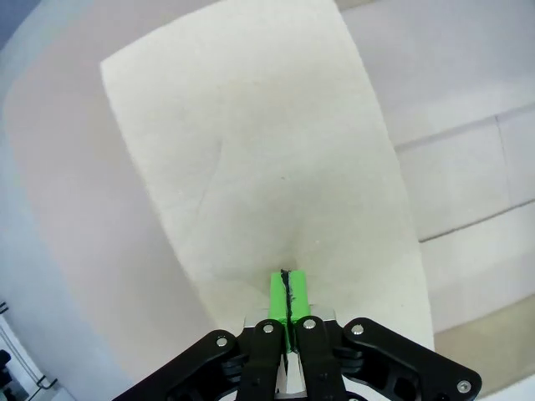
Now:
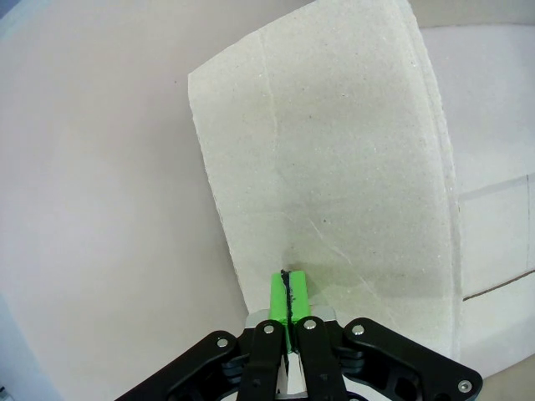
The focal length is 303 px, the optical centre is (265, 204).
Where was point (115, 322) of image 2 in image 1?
[158, 274]
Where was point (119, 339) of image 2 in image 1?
[162, 289]
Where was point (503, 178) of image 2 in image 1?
[469, 120]
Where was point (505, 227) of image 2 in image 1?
[479, 164]
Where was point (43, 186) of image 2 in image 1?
[90, 170]
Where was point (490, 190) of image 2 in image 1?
[457, 131]
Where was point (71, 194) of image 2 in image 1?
[115, 172]
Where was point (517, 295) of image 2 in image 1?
[504, 228]
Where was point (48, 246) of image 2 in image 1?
[98, 218]
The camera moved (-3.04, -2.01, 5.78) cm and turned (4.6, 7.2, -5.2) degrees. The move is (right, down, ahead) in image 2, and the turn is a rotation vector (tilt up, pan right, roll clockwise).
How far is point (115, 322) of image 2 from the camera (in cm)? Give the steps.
Match in image 1: (158, 274)
Lens distortion: too large to triangulate
Depth ≈ 25.8 cm
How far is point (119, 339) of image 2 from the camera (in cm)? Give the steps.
Match in image 1: (162, 289)
Lens distortion: too large to triangulate
Depth ≈ 26.3 cm
